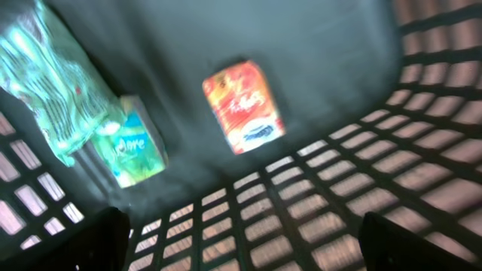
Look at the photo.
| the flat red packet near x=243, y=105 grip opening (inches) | 2 |
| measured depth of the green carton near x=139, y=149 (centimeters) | 22 |
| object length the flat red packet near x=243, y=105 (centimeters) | 8 |
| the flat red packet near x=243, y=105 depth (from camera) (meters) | 0.22 |
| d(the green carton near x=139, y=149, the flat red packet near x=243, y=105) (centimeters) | 10 |
